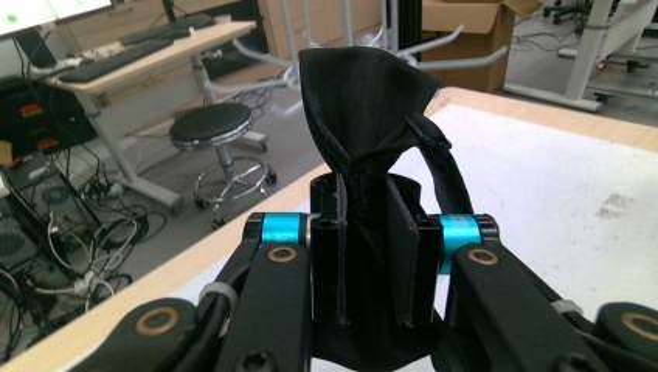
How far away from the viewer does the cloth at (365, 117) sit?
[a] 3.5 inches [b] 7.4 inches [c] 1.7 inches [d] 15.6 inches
a

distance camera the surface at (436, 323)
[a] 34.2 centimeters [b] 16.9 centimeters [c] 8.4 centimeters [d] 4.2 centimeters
c

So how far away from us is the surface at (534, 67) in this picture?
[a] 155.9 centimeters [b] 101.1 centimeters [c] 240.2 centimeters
c

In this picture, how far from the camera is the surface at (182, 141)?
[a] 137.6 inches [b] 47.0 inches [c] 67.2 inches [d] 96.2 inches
b

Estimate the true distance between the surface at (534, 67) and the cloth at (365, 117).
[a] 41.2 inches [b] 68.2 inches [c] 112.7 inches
c

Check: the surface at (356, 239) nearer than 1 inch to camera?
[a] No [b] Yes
a

